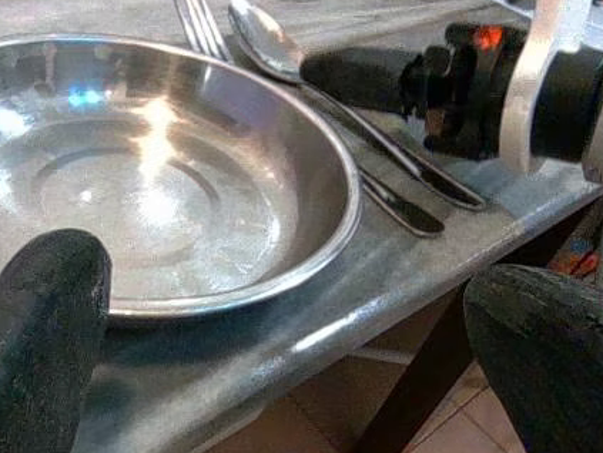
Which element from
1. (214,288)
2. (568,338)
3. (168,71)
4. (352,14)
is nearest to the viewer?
(568,338)

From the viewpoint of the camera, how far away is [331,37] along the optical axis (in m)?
0.403

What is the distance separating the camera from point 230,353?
0.170m

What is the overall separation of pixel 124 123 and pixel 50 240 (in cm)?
15.6

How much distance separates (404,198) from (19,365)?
8.49 inches

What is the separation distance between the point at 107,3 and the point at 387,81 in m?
0.186

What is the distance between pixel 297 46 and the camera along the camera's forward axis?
34.0cm

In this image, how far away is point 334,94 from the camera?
0.991ft

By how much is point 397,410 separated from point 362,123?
619 millimetres

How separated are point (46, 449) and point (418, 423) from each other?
801 millimetres

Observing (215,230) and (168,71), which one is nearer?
(215,230)

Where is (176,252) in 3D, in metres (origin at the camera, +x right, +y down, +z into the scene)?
(-0.043, 0.009, 0.196)

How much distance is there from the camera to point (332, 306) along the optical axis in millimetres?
199

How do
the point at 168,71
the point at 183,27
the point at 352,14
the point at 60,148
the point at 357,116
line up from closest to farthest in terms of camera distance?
the point at 60,148 → the point at 168,71 → the point at 357,116 → the point at 183,27 → the point at 352,14

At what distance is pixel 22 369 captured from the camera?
62 mm

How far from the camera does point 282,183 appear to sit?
0.233 meters

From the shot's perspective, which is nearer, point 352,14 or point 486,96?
point 486,96

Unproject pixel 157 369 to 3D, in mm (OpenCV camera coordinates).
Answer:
(-40, 40, 158)

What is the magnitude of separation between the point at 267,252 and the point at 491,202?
12.9 cm

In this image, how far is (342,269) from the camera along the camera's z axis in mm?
214

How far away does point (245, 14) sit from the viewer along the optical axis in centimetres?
34.0

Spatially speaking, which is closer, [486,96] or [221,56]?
[486,96]

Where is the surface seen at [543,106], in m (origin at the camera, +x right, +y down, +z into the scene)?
(0.097, -0.048, 0.242)
